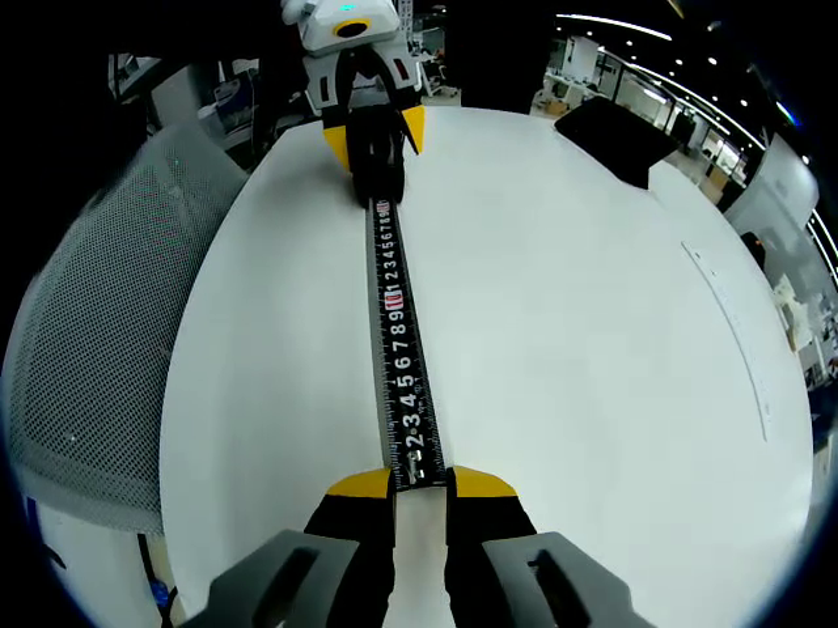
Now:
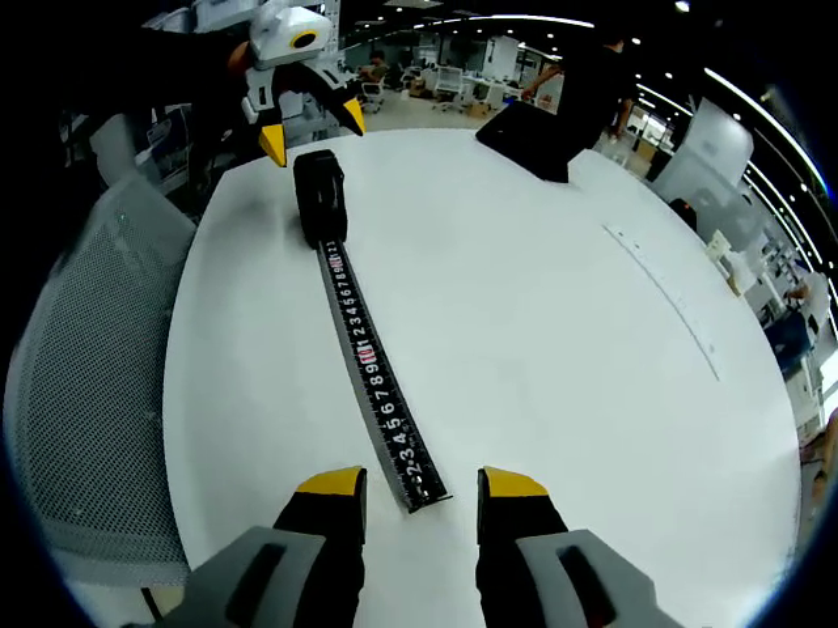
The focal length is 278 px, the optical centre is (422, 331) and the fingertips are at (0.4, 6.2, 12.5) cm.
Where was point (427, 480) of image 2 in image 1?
[428, 459]
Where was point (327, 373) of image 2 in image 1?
[348, 336]
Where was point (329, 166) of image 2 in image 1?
[391, 121]
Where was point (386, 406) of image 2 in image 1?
[404, 378]
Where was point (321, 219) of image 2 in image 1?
[376, 178]
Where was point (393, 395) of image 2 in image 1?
[415, 366]
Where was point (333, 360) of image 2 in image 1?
[358, 321]
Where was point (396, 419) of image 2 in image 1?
[411, 395]
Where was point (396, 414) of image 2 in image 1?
[413, 389]
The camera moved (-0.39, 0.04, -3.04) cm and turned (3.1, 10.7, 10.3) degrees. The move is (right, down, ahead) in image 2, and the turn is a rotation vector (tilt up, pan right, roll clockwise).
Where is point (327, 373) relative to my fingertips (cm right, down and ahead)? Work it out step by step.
Same point in image 1: (348, 336)
Lens distortion: too large to triangulate
Estimated depth ≈ 18.4 cm
Right of the camera ≈ -6.5 cm
Down from the camera ≈ 2.9 cm
From the fingertips = (right, down, depth) - fingertips = (-6.5, 2.9, 18.4) - (0.4, 6.2, 12.5) = (-6.9, -3.3, 5.9) cm
Between the fingers? no
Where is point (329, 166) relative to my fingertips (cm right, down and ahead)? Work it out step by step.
Same point in image 1: (391, 121)
Lens distortion: too large to triangulate
Estimated depth ≈ 22.4 cm
Right of the camera ≈ -9.0 cm
Down from the camera ≈ -16.0 cm
From the fingertips = (right, down, depth) - fingertips = (-9.0, -16.0, 22.4) - (0.4, 6.2, 12.5) = (-9.4, -22.2, 9.9) cm
Between the fingers? no
